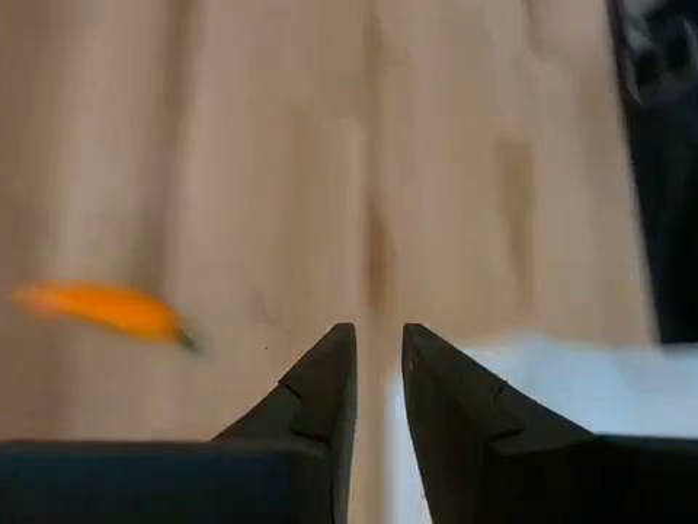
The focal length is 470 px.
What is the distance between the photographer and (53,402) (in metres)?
0.16

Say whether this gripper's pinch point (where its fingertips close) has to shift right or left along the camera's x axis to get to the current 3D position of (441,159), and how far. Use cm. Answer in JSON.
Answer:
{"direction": "right", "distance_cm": 4.4}

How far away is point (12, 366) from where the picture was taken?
15.9cm

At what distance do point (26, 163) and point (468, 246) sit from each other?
21.1 cm

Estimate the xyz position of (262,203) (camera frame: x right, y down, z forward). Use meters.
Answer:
(-0.039, -0.027, 0.214)

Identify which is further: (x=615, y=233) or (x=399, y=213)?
(x=615, y=233)

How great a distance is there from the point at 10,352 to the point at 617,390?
12.41 inches

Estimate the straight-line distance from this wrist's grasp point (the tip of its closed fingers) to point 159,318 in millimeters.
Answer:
102

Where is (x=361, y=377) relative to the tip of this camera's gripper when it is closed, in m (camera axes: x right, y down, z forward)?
(-0.002, 0.034, 0.108)

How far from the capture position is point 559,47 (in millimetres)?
344

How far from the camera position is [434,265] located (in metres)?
0.25

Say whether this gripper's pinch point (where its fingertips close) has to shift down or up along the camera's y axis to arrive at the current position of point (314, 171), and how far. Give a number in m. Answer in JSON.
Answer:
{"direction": "up", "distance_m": 0.064}

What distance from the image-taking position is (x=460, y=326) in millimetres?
250

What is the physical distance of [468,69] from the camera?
296 millimetres

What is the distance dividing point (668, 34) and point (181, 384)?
15.55 inches

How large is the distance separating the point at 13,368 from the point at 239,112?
0.14m

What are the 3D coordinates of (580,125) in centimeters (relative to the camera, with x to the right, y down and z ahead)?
(16.4, -9.6, 33.6)

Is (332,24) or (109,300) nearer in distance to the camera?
(109,300)

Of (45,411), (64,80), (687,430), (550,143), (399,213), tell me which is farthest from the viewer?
(550,143)

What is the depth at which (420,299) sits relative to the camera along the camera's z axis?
0.24m

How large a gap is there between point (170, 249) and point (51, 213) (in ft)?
0.15

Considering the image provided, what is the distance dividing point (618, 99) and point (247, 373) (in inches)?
13.66

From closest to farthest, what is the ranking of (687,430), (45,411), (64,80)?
(45,411) → (64,80) → (687,430)

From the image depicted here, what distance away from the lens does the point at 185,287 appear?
191 mm

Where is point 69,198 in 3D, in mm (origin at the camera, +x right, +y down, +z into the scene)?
(-108, -24, 178)

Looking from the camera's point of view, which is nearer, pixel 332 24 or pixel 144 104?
pixel 144 104

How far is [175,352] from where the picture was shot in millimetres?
184
